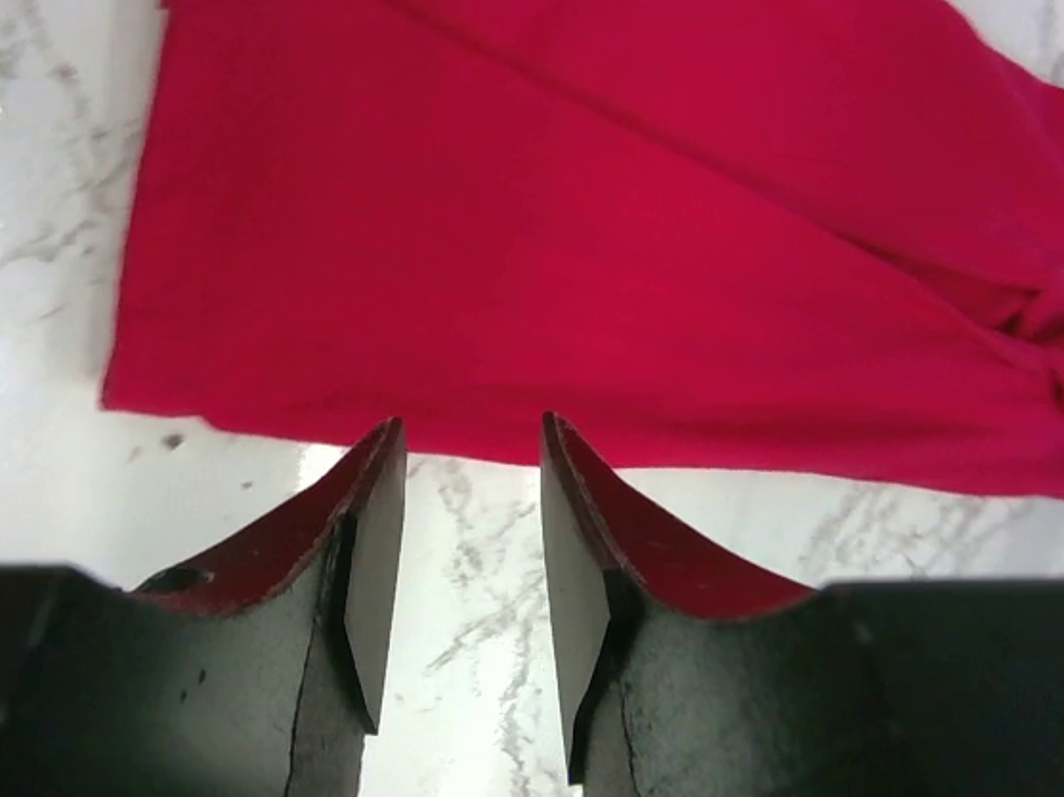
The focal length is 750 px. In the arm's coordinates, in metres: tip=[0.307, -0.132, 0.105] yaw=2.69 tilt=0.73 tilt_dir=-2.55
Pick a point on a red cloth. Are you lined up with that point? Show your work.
Red cloth: at (629, 157)
Where the gripper would land if lowered straight down: (347, 328)
Error right in the picture ≈ 0.100 m
Error up in the picture ≈ 0.050 m
Picture right, in the arm's axes = (cos(yaw), sin(yaw)) = (cos(2.69), sin(2.69)) = (-0.900, 0.436)
Picture up, in the arm's axes = (-sin(yaw), cos(yaw)) = (-0.436, -0.900)
Move = error right × picture right + error up × picture up = 0.100 × (-0.900, 0.436) + 0.050 × (-0.436, -0.900) = (-0.112, -0.001) m
Target = tip + move = (0.307, -0.132) + (-0.112, -0.001) = (0.195, -0.133) m
Length of the move = √((-0.112)² + (-0.001)²) = 0.112 m
Lined up (within 0.02 m)? 0.112 ≥ 0.02, so no
